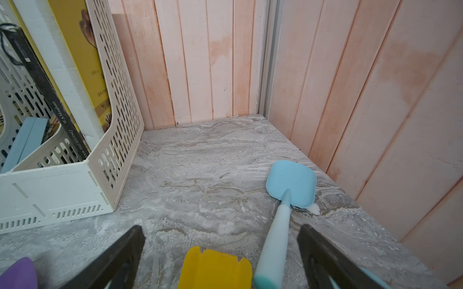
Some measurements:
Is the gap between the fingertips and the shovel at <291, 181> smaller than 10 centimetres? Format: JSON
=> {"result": false}
